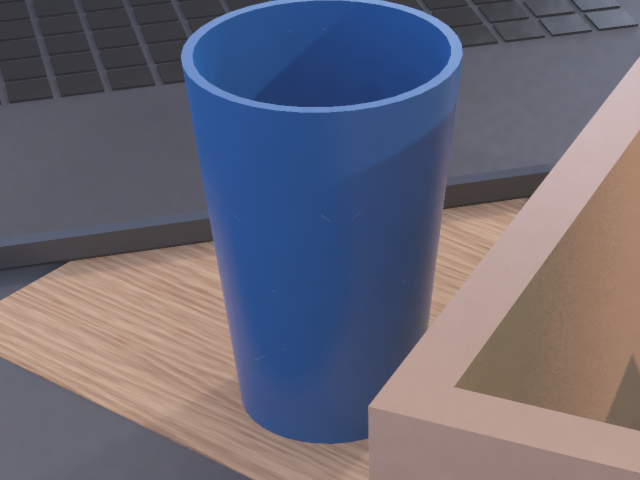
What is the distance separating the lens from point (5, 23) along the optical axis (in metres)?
0.783

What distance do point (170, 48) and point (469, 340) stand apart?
0.403m

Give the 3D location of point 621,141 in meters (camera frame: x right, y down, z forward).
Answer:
(0.068, -0.022, 0.447)

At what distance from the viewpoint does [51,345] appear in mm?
601

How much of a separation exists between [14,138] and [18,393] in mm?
144

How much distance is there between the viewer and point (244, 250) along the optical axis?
20.64 inches

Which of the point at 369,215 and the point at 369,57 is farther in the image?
the point at 369,57

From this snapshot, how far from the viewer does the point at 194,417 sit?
0.566m

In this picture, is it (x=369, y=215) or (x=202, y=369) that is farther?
(x=202, y=369)

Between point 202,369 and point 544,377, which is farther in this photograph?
point 202,369

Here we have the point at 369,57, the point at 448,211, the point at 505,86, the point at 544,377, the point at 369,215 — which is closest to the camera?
the point at 544,377

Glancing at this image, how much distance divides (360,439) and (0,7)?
31.9cm

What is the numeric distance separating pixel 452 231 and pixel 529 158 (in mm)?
41

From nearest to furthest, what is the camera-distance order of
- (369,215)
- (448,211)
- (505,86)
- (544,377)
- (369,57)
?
(544,377), (369,215), (369,57), (448,211), (505,86)

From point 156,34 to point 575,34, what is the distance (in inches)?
6.40

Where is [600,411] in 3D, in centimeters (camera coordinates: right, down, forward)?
(6.7, 4.1, 47.0)

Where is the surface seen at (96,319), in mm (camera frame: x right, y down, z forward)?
(-69, 25, 613)

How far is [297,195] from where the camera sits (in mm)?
505

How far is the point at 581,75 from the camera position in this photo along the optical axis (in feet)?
2.398

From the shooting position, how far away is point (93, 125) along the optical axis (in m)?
0.704

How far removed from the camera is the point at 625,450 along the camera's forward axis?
0.344m

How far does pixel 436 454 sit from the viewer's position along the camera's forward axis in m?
0.356

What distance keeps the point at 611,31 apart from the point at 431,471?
0.435 metres
